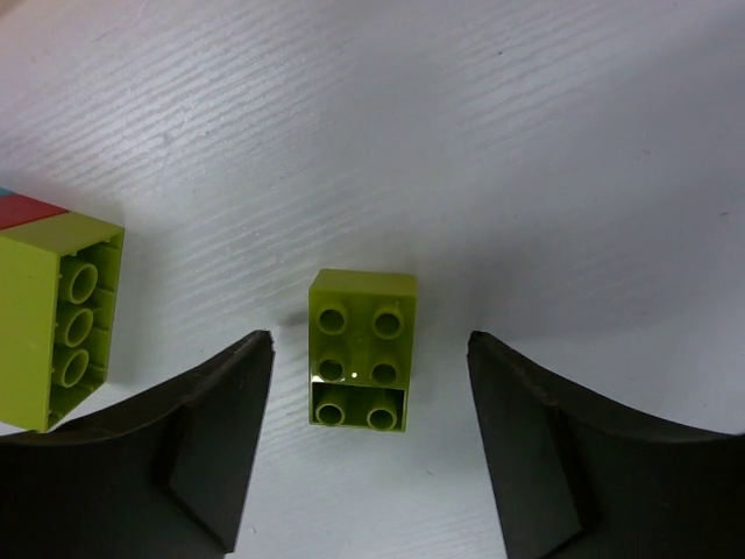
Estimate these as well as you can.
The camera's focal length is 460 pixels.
From the camera's view, would pushing the small lime green lego located at x=361, y=311 on its left side make it slide toward the lime brick located at x=61, y=261?
a) yes
b) no
Answer:
b) no
Measured horizontally, which is nearer the left border of the photo: the small lime green lego located at x=361, y=311 or the lime brick located at x=61, y=261?
a) the small lime green lego
b) the lime brick
Answer:
b) the lime brick
